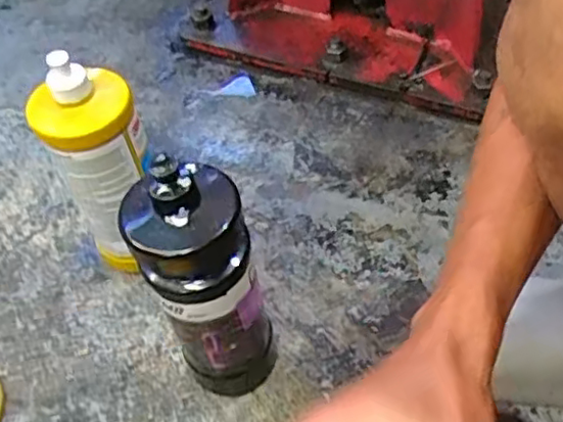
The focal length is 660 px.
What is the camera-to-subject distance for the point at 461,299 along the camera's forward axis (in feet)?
1.123

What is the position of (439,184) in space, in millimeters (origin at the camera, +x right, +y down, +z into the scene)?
(183, -31, 752)

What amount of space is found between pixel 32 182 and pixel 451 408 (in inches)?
24.62

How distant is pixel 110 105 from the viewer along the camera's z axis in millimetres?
556

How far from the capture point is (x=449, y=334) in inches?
13.04

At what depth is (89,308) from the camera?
2.252ft

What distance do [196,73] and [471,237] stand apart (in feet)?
1.989

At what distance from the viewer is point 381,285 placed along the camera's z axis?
0.676 m

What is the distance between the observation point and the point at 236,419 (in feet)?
1.981

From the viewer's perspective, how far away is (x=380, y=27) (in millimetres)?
914

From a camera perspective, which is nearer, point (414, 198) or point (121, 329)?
point (121, 329)

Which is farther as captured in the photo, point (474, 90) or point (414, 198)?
point (474, 90)

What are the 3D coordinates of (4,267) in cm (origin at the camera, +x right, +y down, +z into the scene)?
(-28.4, 5.9, 72.8)

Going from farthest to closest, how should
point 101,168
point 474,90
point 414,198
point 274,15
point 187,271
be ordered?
point 274,15 > point 474,90 > point 414,198 > point 101,168 > point 187,271

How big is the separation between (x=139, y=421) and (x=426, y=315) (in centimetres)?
35.8

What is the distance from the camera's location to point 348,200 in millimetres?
748

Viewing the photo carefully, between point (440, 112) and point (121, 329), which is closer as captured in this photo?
point (121, 329)

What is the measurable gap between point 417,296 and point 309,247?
128 millimetres

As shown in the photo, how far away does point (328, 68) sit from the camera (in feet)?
2.805

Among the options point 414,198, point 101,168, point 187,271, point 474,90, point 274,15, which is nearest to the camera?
point 187,271

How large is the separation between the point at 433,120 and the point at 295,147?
0.177 m

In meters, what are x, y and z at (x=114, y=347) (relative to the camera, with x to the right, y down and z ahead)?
(-0.157, 0.131, 0.657)

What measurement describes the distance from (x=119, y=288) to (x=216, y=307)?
23.9cm
